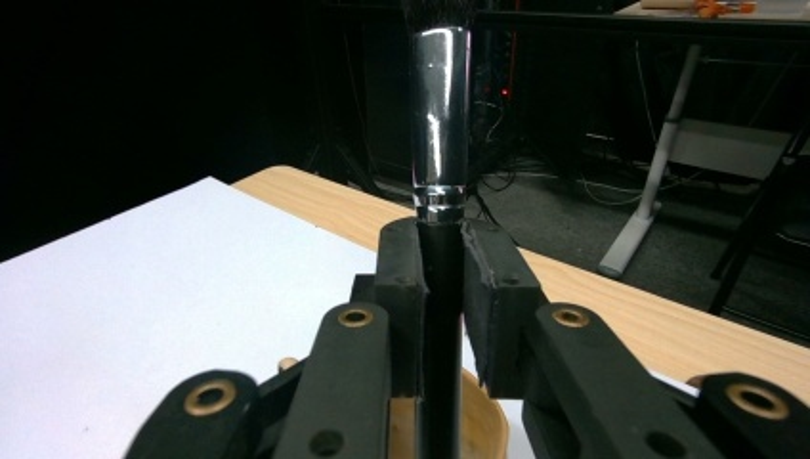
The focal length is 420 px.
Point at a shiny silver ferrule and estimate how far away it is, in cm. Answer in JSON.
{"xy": [440, 60], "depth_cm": 8.2}
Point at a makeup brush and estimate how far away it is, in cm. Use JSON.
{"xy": [440, 20], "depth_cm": 8.2}
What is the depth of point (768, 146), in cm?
122.2
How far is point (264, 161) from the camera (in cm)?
125.3
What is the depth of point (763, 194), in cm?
84.7
